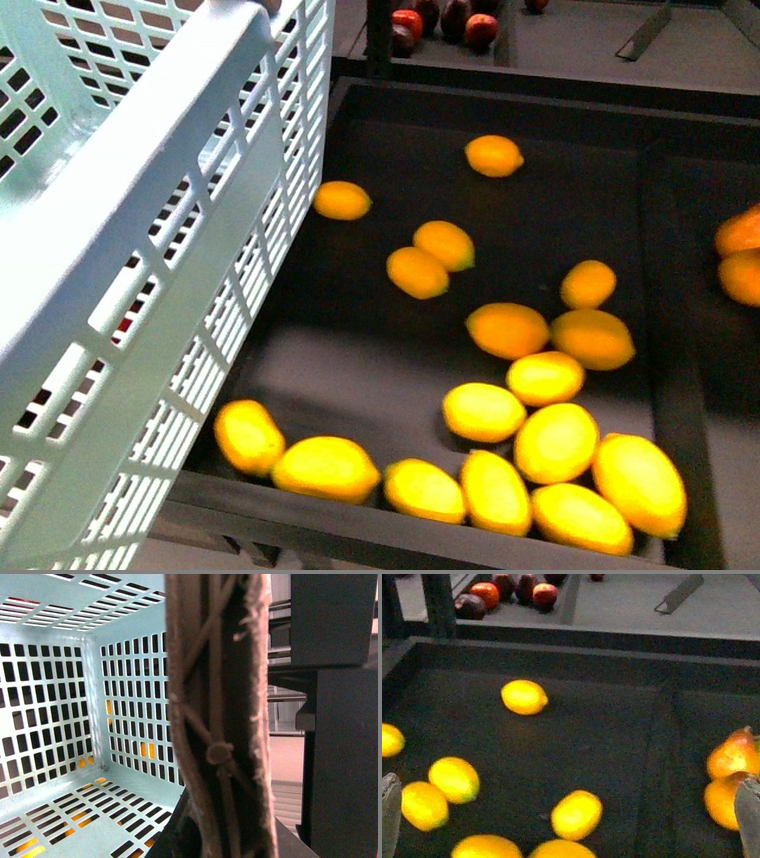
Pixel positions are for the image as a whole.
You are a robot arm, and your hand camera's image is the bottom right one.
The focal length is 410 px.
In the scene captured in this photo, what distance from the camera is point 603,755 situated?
0.716m

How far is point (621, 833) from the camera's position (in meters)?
0.576

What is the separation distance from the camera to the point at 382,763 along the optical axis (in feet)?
2.225

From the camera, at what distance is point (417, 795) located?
565 mm

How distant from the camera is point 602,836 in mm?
572

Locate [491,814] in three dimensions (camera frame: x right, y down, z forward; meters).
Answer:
(-0.117, 0.146, 0.599)

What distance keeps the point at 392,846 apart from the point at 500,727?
68.4 cm

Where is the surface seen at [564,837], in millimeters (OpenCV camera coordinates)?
(-10, 163, 557)

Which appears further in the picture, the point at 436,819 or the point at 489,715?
the point at 489,715

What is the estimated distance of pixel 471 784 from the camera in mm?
607

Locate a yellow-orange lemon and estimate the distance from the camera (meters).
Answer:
(523, 697), 0.785 meters

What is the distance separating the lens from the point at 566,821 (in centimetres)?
55.5

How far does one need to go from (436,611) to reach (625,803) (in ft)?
1.943

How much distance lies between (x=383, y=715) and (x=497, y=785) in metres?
0.305

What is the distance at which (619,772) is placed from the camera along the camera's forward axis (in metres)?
0.679

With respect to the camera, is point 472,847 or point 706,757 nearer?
point 472,847

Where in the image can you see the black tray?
[616, 727]

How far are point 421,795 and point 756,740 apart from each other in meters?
0.517

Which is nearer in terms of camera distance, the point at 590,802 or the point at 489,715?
the point at 590,802
